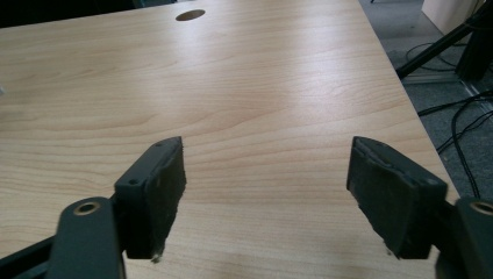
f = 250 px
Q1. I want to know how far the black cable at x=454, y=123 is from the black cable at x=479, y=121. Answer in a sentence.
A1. I get 9.9 cm.

